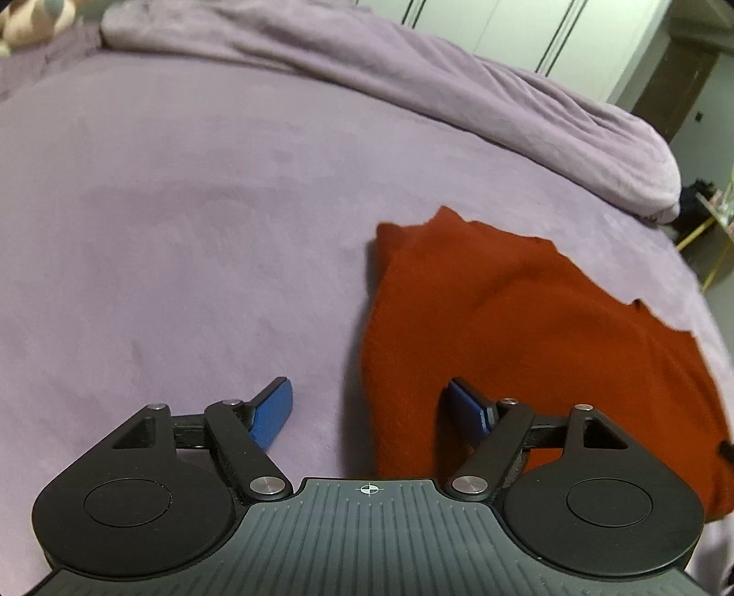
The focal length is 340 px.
<question>How far is the surface at (254, 453) from the red knit garment seen at (527, 330)?</question>
<answer>17.1 centimeters.</answer>
<question>Distance between the surface at (269, 418) and the surface at (536, 265) please</question>
<answer>20.9 centimeters.</answer>
<question>Estimate the camera's range to the surface at (242, 361).</question>
<answer>16.1 centimeters.</answer>
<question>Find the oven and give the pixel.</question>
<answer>I can't find the oven in this picture.</answer>
